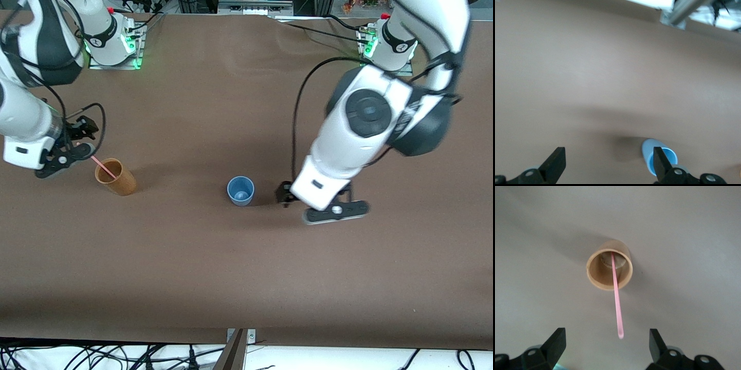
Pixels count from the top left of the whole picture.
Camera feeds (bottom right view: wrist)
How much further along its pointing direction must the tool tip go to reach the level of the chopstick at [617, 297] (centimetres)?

about 9.8 cm

